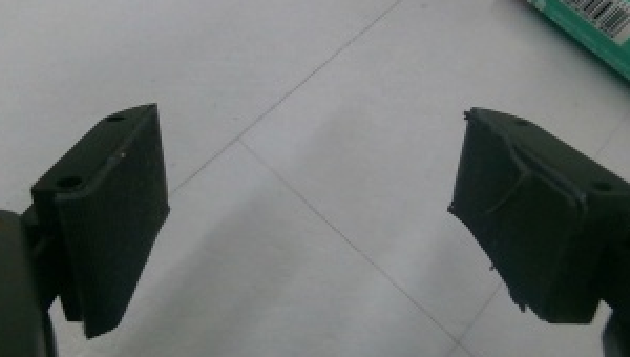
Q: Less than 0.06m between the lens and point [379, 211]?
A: No.
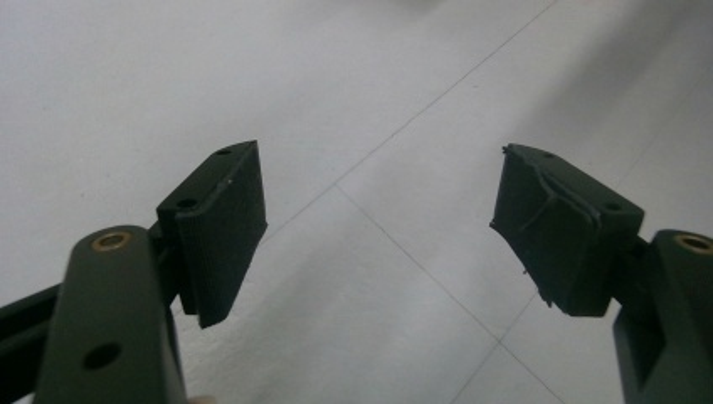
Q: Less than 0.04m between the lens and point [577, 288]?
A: No.
